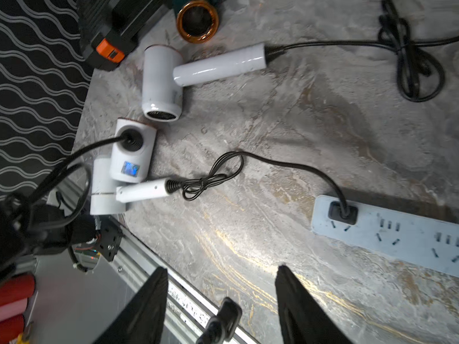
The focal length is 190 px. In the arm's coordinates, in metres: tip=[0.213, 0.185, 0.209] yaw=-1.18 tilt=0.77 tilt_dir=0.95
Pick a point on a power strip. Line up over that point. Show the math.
Power strip: at (418, 247)
Where the gripper would land: (289, 230)
Gap right in the image ~ 0.124 m
Gap up in the image ~ -0.004 m
Image right, in the arm's axes = (cos(yaw), sin(yaw)) = (cos(-1.18), sin(-1.18)) = (0.381, -0.925)
Image up, in the arm's axes = (-sin(yaw), cos(yaw)) = (0.925, 0.381)
Move = gap right * image right + gap up * image up = 0.124 * (0.381, -0.925) + (-0.004) * (0.925, 0.381) = (0.044, -0.116) m
Goal = tip + move = (0.213, 0.185) + (0.044, -0.116) = (0.257, 0.069) m
Length of the move = sqrt(0.044**2 + (-0.116)**2) = 0.124 m
Lined up before moving (within 0.02 m)? 0.124 >= 0.02, so no
